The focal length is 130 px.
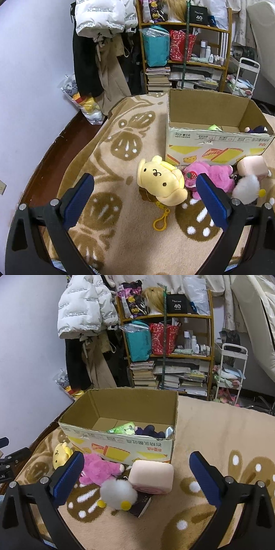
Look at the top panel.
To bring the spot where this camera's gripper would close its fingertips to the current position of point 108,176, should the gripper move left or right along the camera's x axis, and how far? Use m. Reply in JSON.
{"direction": "left", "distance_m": 0.077}

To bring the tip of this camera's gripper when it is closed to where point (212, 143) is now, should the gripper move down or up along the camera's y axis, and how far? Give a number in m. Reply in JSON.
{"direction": "up", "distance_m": 0.024}

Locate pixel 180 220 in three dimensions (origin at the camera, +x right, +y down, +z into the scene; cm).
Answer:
(7.7, 15.6, 19.7)

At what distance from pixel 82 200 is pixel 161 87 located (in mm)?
1088

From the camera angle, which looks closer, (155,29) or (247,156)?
(247,156)

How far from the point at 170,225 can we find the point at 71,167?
0.342 metres

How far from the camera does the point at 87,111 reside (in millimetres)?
1029

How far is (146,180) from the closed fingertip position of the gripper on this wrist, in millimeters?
102

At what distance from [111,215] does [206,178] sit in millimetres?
216

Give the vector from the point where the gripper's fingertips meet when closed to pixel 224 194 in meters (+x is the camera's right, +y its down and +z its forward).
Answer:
(0.051, 0.004, -0.062)

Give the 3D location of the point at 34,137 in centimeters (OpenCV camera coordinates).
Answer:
(-75.2, 0.0, 73.2)

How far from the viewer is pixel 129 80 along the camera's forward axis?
1.041 meters

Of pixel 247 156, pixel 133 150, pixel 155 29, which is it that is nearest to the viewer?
pixel 247 156

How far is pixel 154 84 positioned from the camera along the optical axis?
102.0 centimetres

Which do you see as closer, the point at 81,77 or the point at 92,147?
the point at 92,147

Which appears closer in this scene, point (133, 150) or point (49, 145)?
point (133, 150)

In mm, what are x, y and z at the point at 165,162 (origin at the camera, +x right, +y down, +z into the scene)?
(52, 48, 237)

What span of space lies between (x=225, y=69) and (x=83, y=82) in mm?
1093

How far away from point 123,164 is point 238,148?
0.261 metres

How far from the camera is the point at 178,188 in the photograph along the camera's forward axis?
0.193 metres

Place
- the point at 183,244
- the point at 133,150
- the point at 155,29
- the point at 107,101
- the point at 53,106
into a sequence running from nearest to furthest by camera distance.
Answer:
the point at 183,244
the point at 133,150
the point at 155,29
the point at 53,106
the point at 107,101

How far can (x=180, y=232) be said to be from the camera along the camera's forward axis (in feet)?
0.596

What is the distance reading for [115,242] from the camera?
0.601ft

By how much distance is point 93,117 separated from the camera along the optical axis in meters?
1.080

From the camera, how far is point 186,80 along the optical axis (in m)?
0.963

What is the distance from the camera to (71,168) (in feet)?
1.250

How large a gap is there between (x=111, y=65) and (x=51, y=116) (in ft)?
1.997
